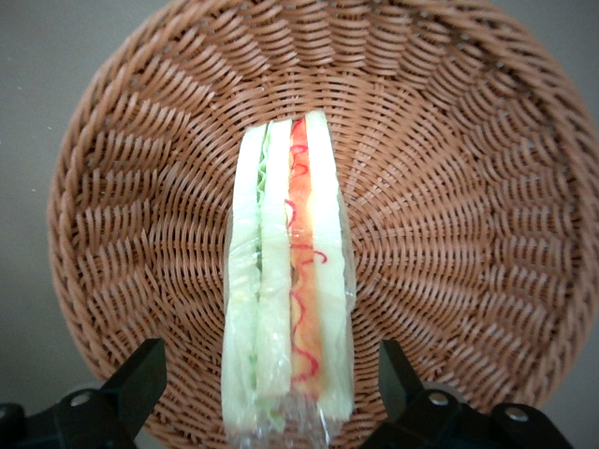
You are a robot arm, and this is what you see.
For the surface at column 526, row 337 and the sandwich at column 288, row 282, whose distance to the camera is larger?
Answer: the surface at column 526, row 337
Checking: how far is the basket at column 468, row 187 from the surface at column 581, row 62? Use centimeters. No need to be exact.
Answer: 10 cm
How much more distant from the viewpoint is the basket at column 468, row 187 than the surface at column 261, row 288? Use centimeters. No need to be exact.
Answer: 8 cm
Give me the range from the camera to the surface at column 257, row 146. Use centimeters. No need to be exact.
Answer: 18 cm
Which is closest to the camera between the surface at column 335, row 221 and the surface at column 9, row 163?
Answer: the surface at column 335, row 221
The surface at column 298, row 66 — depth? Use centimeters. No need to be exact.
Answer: 21 cm
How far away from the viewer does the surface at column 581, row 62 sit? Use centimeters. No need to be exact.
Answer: 22 cm
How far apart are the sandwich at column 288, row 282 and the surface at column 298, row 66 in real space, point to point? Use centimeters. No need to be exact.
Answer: 13 cm
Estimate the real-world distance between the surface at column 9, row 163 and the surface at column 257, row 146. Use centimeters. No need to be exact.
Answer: 18 cm
